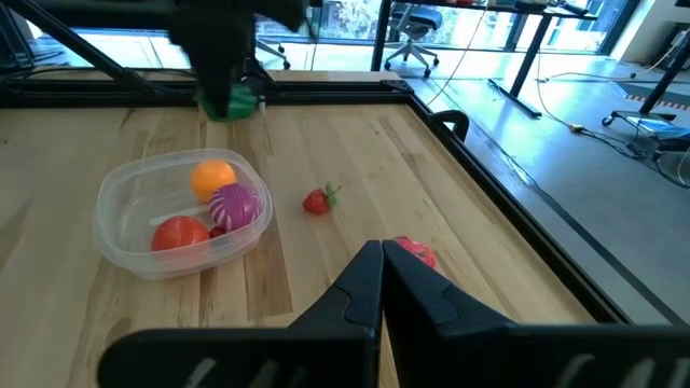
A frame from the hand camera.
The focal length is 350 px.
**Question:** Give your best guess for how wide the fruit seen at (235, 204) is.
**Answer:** Roughly 5cm

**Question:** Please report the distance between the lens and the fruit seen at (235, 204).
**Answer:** Roughly 38cm

